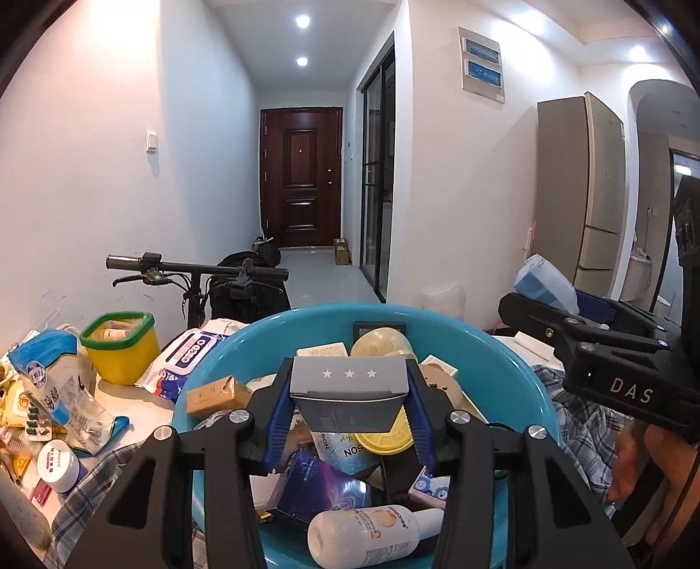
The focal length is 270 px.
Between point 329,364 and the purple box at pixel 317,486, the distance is ten centimetres.
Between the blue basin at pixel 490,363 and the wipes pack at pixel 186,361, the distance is forty centimetres.
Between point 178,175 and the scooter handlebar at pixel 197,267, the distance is ninety-eight centimetres.
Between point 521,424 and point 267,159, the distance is four hundred four centimetres.
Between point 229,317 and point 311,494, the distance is ninety-six centimetres.
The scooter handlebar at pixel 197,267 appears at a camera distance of fifty-eight centimetres.
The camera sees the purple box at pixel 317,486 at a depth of fourteen centimetres.
